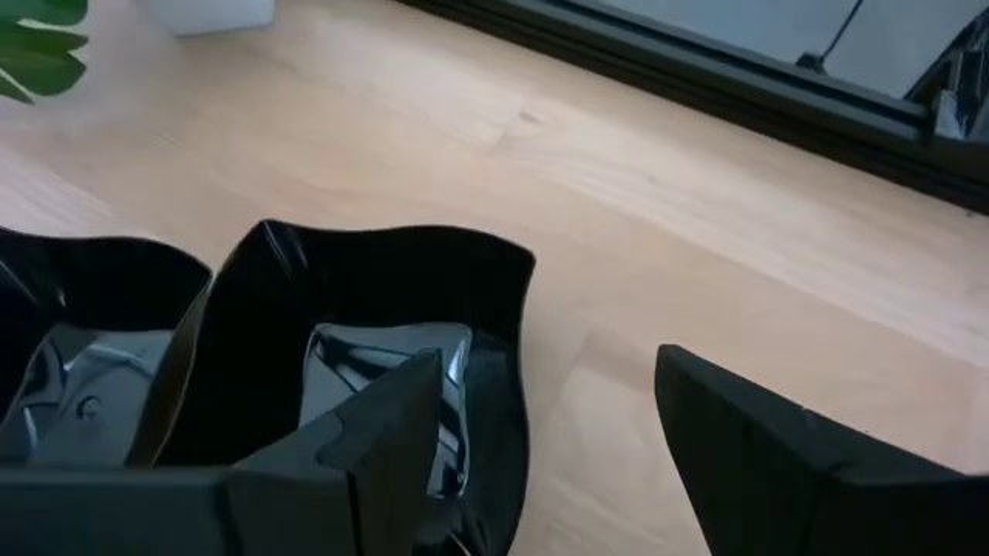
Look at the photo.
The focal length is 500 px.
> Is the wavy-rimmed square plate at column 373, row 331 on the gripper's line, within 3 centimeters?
no
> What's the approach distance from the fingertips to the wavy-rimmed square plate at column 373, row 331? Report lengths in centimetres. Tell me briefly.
5.8 centimeters ahead.
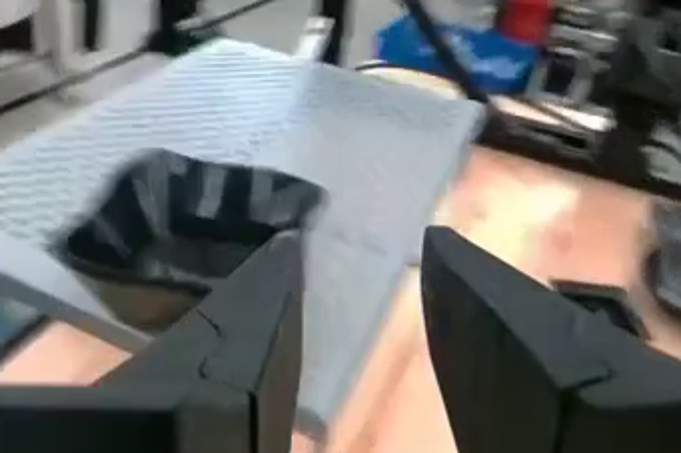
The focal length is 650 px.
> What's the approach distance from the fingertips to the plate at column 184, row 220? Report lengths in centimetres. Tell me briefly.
16.6 centimeters ahead.
